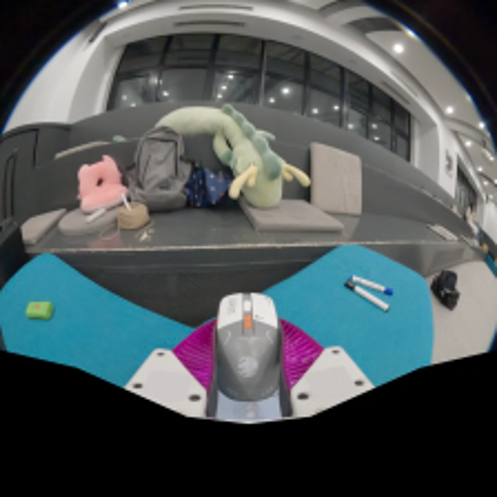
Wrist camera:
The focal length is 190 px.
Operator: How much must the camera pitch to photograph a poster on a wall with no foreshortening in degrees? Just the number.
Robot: 26
